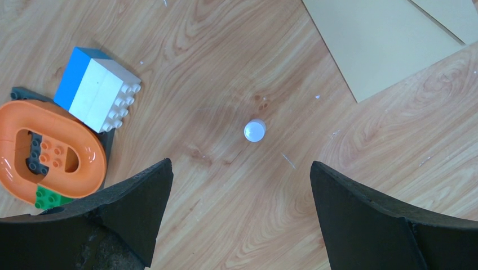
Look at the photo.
Prompt: For a two-finger grasp, how wide is the small white cap at 254,129? Reply in plain English.
Response: Close to 2.0cm.

Prompt: What distance is the small white cap at 254,129 from the camera at? Reply in plain English.
Response: About 23.2cm from the camera.

